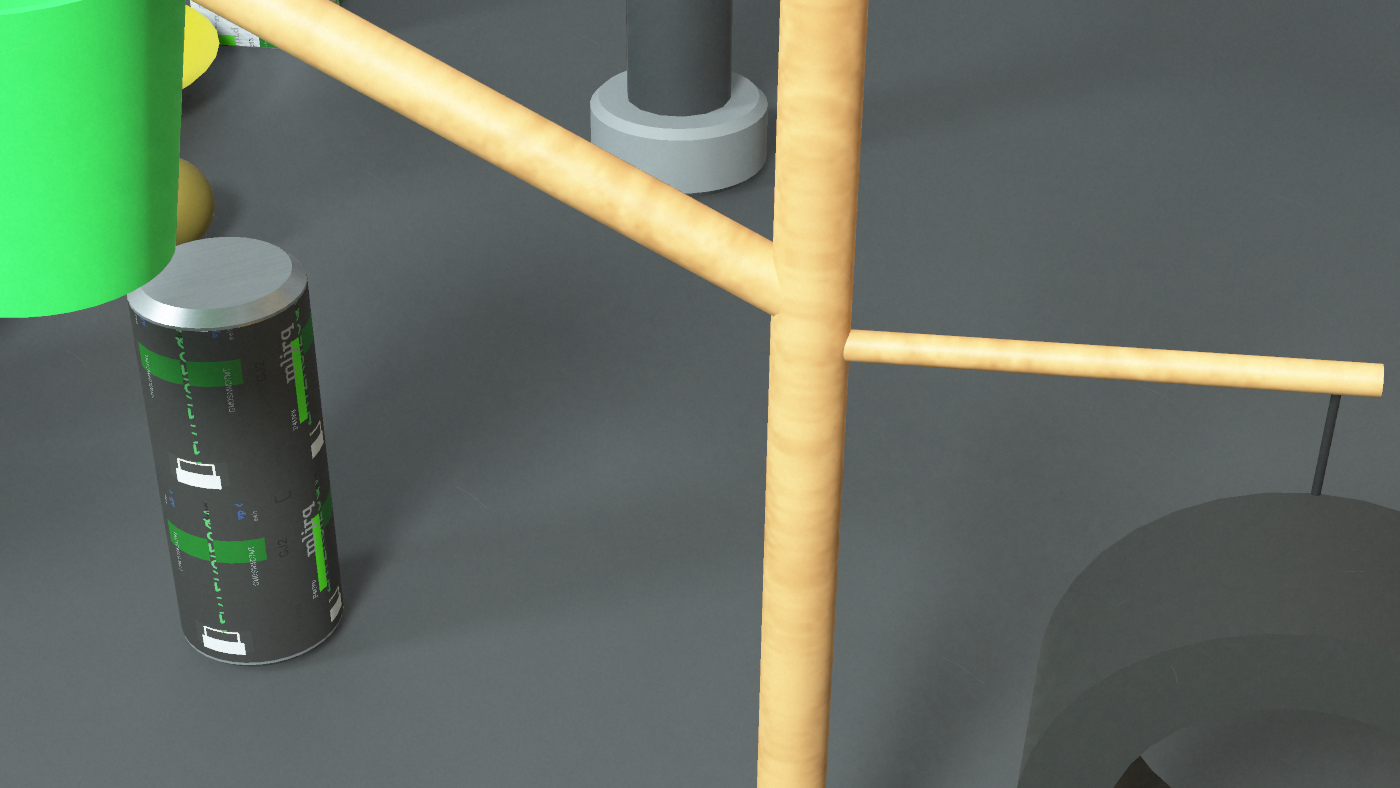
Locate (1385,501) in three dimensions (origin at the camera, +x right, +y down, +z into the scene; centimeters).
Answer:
(25.1, 3.9, 74.1)

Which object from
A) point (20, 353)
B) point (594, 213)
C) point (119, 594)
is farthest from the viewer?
point (20, 353)

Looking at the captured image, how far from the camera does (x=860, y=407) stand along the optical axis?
2.601 feet

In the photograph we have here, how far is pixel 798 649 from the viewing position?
462 mm

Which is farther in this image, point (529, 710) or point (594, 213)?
point (529, 710)

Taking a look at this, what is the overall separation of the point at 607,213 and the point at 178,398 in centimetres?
23.3

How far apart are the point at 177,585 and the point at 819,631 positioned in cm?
27.3

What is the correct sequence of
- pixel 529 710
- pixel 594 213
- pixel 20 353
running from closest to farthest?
1. pixel 594 213
2. pixel 529 710
3. pixel 20 353

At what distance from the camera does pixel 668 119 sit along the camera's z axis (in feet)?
3.07

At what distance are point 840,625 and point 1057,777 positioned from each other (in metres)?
0.27

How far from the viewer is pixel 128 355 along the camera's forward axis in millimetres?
822

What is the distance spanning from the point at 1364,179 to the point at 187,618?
60.2 centimetres

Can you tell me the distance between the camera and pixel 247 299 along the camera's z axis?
0.59 meters

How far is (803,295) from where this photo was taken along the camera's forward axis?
0.41 m

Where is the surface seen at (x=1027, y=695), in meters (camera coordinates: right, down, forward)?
(0.105, 0.097, 0.649)

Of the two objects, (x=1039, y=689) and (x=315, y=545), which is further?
(x=315, y=545)

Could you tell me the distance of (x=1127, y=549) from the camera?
1.415 ft

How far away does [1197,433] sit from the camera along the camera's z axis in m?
0.78

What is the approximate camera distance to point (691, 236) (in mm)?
414

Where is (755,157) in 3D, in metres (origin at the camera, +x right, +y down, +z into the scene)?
(0.026, -0.111, 0.953)

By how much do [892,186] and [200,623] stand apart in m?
0.43

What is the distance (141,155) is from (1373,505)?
0.27 m
